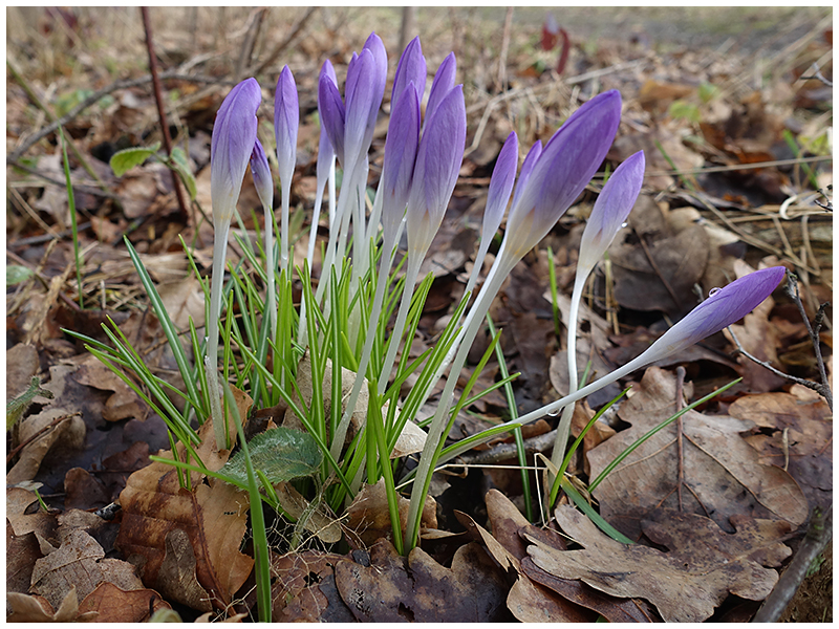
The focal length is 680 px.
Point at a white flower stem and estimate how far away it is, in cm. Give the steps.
Position in the image: (213, 332)
Edges: (217, 225), (217, 446)
Apparent span = 446 - 225 = 221 px
Real span ~ 5.1 cm
Depth = focal length * real span / apparent span = 680 * 5.1 / 221 = 15.7 cm
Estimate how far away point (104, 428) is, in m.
0.216
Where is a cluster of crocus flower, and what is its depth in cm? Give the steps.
Position in the image: (424, 210)
Edges: (214, 147), (759, 302)
Apparent span = sqrt((759 - 214)**2 + (302 - 147)**2) = 567 px
Real span ~ 12.1 cm
Depth = focal length * real span / apparent span = 680 * 12.1 / 567 = 14.5 cm
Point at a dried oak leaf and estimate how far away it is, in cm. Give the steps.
Position in the image: (672, 570)
Edges: (528, 551), (788, 554)
Apparent span = sqrt((788 - 528)**2 + (554 - 551)**2) = 260 px
Real span ~ 6.3 cm
Depth = focal length * real span / apparent span = 680 * 6.3 / 260 = 16.5 cm
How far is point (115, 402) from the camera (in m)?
0.218
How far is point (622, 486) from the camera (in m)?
0.193
